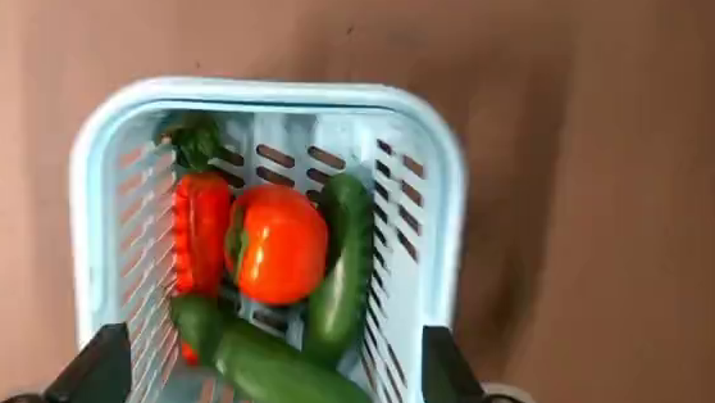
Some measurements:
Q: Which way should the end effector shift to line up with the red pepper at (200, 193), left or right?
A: From what I can see, left.
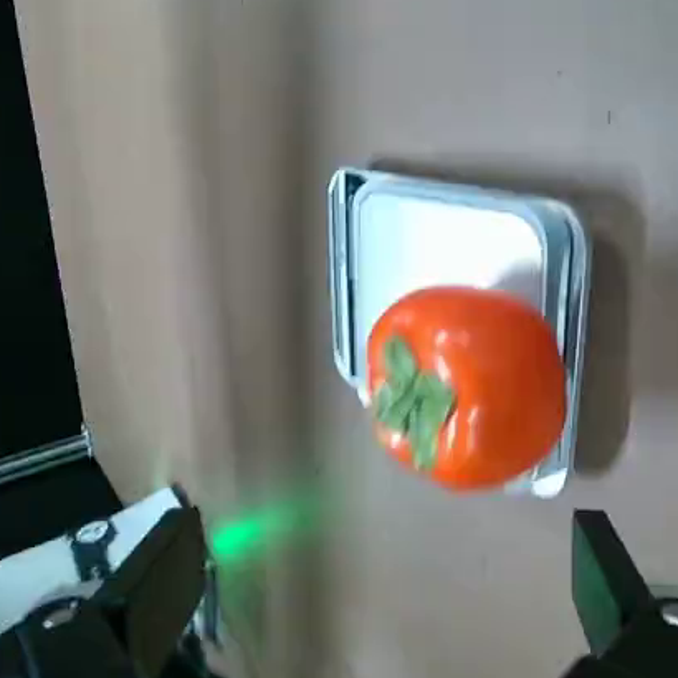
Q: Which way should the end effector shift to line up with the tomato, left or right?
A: From what I can see, right.
